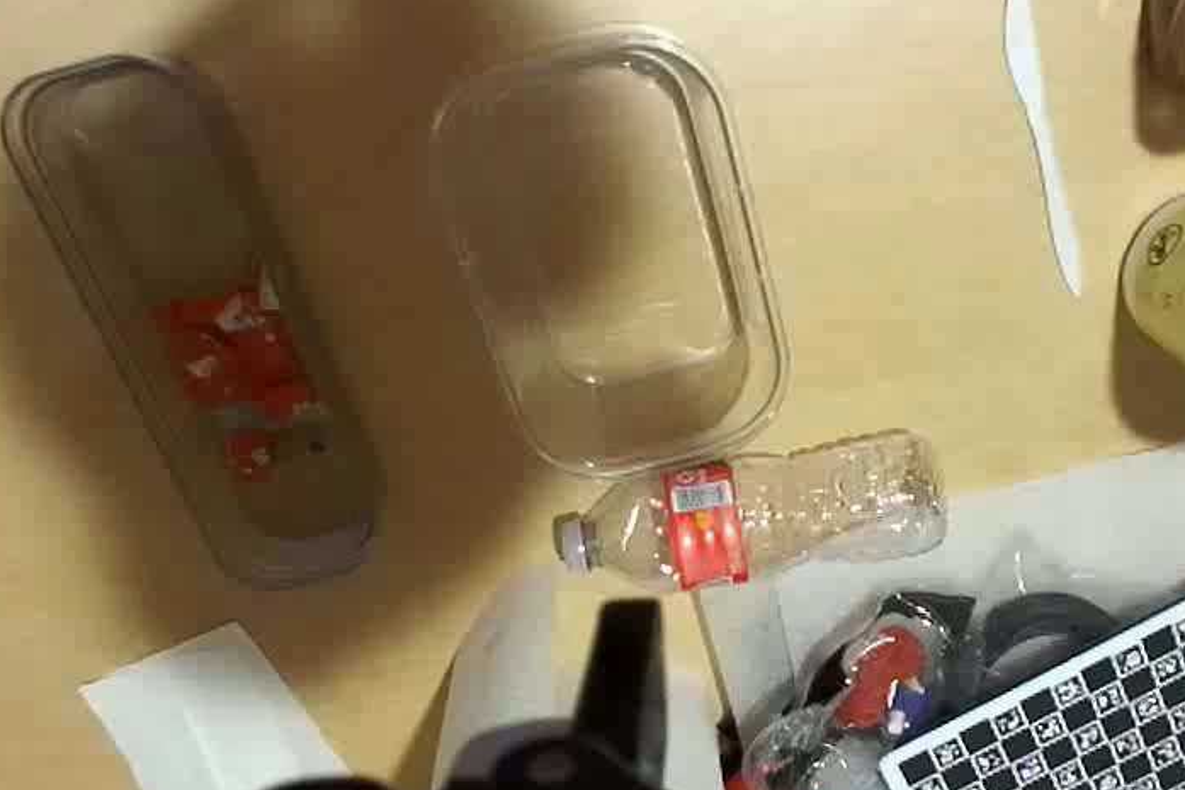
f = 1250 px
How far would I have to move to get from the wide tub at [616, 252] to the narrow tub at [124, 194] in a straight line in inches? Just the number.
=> 9
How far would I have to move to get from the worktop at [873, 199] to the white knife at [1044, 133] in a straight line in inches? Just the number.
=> 4
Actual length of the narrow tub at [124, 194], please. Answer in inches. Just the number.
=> 11
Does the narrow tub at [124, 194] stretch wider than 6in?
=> no
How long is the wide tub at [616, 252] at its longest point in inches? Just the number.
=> 8
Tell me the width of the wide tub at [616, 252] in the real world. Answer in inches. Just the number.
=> 6
